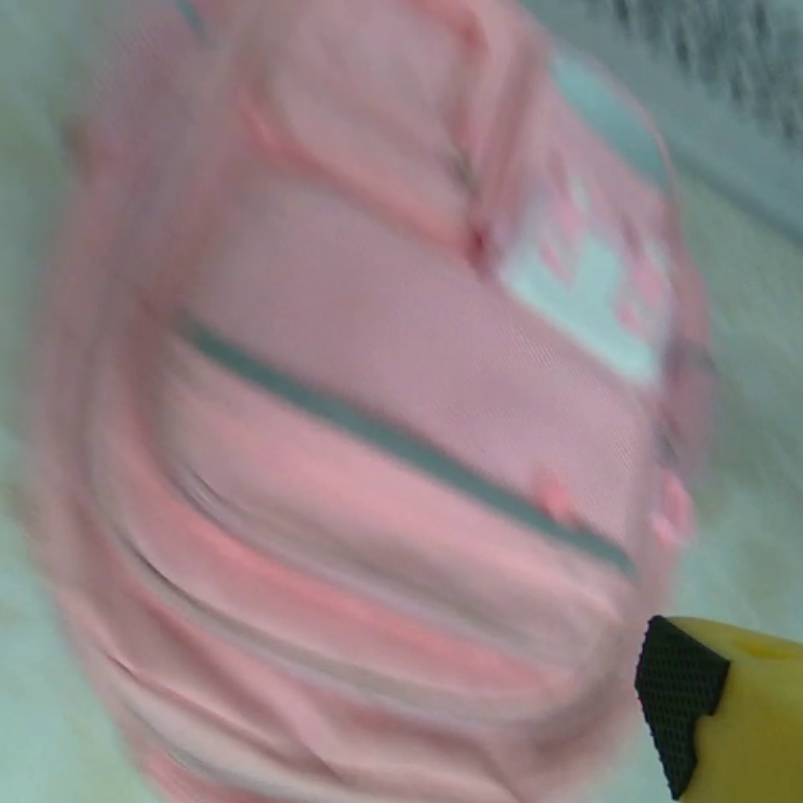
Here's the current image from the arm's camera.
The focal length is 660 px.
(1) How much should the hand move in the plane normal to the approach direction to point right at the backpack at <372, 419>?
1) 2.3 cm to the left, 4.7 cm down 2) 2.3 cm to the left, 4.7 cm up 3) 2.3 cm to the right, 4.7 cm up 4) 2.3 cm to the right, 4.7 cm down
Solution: 4
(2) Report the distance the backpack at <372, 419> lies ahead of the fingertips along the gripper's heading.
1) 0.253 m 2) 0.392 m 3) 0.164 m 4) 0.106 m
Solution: 3
